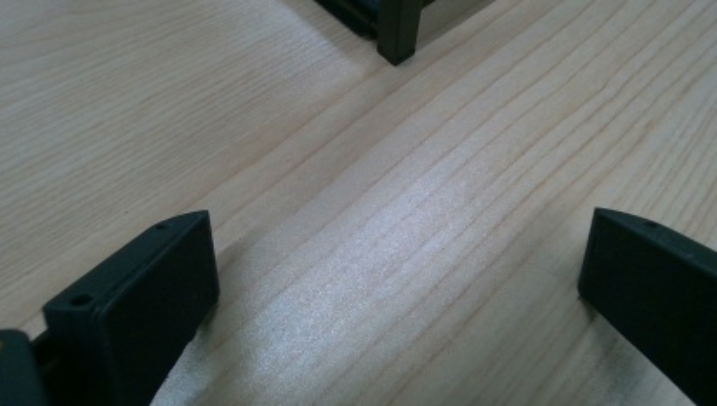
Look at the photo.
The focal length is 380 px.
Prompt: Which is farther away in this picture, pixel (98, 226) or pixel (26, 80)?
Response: pixel (26, 80)

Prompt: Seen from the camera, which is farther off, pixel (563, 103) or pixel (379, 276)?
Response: pixel (563, 103)

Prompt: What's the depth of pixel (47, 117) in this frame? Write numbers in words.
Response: five inches

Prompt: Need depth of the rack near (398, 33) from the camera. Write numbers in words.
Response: five inches

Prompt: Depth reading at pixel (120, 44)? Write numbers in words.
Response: six inches

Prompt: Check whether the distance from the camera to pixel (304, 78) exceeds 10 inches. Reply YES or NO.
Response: NO

